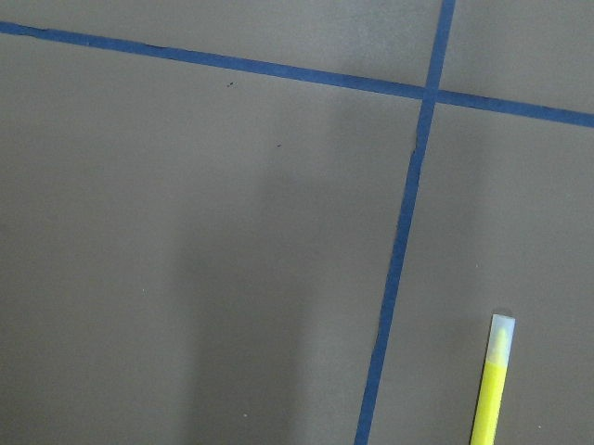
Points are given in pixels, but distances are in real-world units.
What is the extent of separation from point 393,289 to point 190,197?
7.06 inches

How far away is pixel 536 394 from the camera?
0.324 meters

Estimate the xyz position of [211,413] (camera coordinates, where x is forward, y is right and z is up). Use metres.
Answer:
(0.347, -0.070, -0.156)

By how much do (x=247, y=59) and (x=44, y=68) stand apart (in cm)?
17.7

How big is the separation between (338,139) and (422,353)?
0.180 metres

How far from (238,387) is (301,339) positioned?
0.065m

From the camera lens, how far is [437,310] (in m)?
0.332

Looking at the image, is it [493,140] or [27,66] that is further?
[27,66]

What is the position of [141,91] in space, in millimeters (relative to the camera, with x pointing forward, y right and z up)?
(357, -130, 108)

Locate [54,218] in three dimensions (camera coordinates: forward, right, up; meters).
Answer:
(0.363, -0.206, 0.002)

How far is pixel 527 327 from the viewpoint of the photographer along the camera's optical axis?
0.326m

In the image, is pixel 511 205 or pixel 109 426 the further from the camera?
pixel 109 426

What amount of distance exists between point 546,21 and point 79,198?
399mm

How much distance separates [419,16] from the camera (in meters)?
0.337

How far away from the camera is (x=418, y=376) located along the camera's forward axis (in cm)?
33.3

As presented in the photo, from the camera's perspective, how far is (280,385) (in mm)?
343

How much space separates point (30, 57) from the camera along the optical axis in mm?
367

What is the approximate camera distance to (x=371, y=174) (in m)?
0.339

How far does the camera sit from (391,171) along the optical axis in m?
0.337
